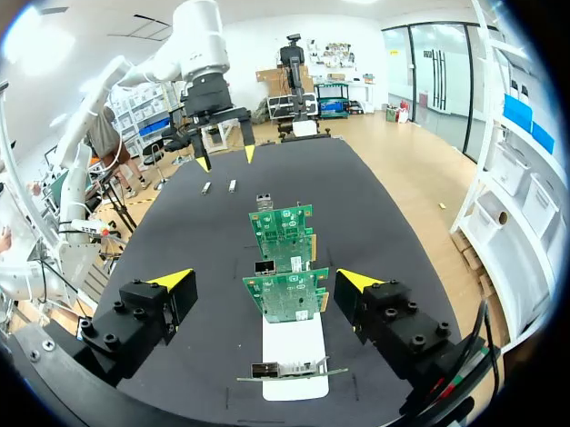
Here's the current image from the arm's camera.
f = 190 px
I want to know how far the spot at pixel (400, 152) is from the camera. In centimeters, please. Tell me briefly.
Looks like 205.2 centimeters.
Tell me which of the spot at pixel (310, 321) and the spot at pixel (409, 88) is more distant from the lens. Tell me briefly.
The spot at pixel (409, 88) sits farther back.
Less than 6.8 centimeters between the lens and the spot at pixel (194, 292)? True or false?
false
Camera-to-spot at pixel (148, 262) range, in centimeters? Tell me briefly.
Roughly 33.8 centimeters from the viewpoint.
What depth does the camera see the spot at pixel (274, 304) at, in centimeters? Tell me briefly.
The depth is 16.7 centimeters.
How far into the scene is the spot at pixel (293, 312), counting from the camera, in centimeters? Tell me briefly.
It's roughly 18.7 centimeters from the lens.
